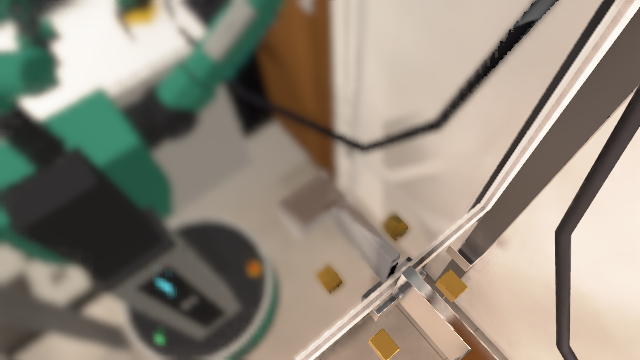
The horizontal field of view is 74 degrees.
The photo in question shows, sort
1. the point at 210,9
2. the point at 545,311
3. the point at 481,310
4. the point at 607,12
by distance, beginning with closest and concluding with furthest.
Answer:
the point at 210,9
the point at 607,12
the point at 545,311
the point at 481,310

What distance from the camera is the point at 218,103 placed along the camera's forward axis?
141 millimetres

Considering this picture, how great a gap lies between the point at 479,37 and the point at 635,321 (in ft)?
3.336

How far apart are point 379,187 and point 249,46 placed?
0.657ft

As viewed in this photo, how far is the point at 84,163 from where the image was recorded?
122 millimetres

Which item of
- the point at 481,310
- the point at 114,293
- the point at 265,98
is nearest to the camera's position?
the point at 265,98

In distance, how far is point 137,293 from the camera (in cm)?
19.5

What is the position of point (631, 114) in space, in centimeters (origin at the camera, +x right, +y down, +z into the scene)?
(31.0, -6.5, 42.2)

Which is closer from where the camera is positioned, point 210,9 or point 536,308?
point 210,9

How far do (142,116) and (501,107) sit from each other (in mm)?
335

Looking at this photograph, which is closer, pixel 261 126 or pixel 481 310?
pixel 261 126

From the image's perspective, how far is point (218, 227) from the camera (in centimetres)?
20.0

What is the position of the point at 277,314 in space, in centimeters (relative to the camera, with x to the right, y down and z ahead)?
(-3.9, 12.2, 38.5)

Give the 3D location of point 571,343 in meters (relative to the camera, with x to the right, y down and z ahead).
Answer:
(0.726, 0.472, 1.223)

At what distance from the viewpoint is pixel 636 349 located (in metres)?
1.000

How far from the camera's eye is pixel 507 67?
0.309 m

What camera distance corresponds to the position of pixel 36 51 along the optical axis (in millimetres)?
92

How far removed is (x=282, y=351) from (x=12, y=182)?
0.471 m

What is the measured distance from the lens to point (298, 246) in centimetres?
29.2

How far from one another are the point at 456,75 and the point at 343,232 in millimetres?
147

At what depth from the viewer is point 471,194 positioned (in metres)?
0.613

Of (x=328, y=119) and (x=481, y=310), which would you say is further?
(x=481, y=310)
